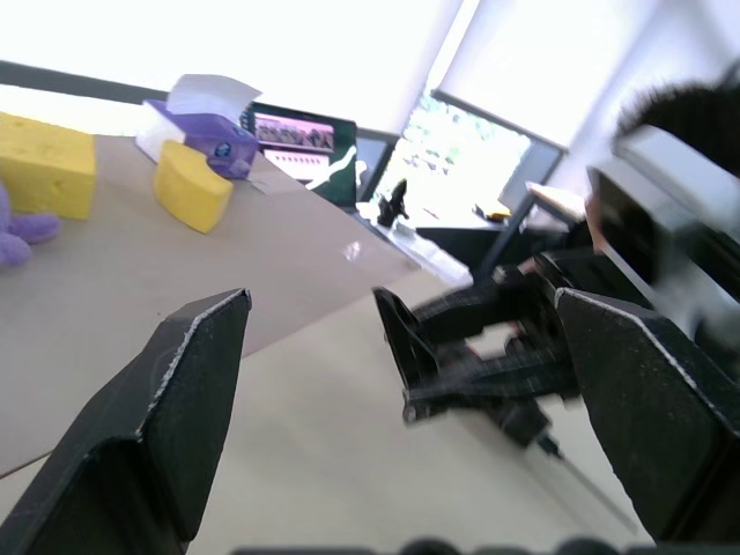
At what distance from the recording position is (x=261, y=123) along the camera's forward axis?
91.5 centimetres

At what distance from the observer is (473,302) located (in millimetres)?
205

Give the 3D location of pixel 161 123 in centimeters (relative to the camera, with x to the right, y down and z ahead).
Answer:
(-24.7, -18.1, 54.3)

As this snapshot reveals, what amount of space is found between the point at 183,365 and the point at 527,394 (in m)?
0.137

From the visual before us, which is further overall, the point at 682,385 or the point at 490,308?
the point at 490,308

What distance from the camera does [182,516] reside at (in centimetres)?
6.7

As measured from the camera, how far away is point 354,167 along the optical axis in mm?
1168

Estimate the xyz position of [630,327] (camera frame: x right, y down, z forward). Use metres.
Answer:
(0.044, 0.009, 0.076)

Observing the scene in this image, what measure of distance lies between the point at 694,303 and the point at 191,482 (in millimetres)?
195

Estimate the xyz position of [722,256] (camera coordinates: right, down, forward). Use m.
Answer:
(0.123, -0.006, 0.156)

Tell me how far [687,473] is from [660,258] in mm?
130

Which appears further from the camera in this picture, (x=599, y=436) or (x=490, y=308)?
(x=490, y=308)

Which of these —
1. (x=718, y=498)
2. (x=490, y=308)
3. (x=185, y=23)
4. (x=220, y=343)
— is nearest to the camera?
(x=718, y=498)

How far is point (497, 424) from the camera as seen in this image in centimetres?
40.5

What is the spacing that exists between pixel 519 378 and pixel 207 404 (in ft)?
0.429

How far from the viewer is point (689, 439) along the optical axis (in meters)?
0.063

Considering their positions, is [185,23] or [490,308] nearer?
[490,308]

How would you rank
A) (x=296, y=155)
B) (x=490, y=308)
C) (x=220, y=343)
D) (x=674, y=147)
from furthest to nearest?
1. (x=296, y=155)
2. (x=490, y=308)
3. (x=674, y=147)
4. (x=220, y=343)

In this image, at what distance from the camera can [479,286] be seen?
217 mm

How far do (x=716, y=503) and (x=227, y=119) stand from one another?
2.073 ft

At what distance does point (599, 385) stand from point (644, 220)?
0.352ft

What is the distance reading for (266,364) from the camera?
359mm

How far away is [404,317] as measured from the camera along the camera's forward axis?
0.651 ft
